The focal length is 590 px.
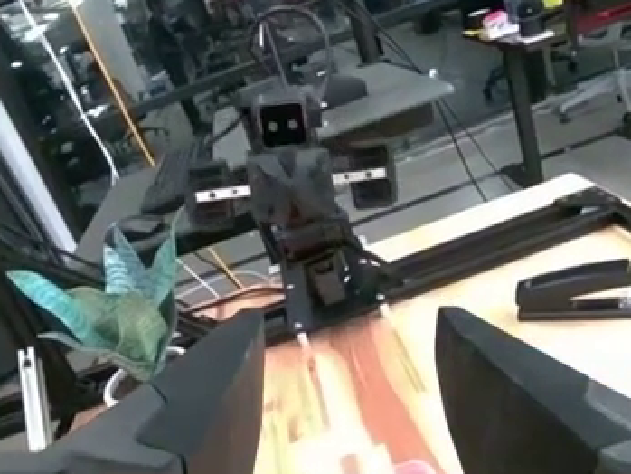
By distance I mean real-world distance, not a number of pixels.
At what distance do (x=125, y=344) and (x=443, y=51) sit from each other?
10.786 ft

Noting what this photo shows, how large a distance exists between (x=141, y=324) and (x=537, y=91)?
344.5 centimetres

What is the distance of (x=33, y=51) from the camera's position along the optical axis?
326.0 centimetres

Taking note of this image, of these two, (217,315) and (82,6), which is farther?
(82,6)

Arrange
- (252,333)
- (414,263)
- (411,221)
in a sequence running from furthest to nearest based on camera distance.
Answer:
(411,221) > (414,263) > (252,333)

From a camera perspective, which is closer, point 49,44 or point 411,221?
point 411,221

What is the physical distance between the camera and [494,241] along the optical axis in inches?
29.25

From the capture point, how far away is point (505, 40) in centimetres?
229.5

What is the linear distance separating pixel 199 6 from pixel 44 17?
2.843 feet

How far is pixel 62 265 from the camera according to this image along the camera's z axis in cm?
64.4

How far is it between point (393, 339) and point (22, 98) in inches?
132.07

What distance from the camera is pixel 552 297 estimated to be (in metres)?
0.584

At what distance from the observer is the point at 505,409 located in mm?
78

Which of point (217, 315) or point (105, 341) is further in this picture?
point (217, 315)

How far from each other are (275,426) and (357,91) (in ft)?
2.487

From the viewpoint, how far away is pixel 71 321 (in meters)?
0.539

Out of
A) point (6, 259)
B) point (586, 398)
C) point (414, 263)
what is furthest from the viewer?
point (414, 263)

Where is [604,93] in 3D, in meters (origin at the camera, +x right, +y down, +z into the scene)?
(1.637, -0.814, 3.320)

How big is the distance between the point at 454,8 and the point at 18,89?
2.561 metres

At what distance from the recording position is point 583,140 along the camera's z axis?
9.968 feet

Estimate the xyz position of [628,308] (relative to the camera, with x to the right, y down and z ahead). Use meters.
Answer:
(0.297, 0.068, 0.560)

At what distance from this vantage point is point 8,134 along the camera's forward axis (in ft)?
10.324

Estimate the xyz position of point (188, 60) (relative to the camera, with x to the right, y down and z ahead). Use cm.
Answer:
(-73.8, -102.8, 337.7)
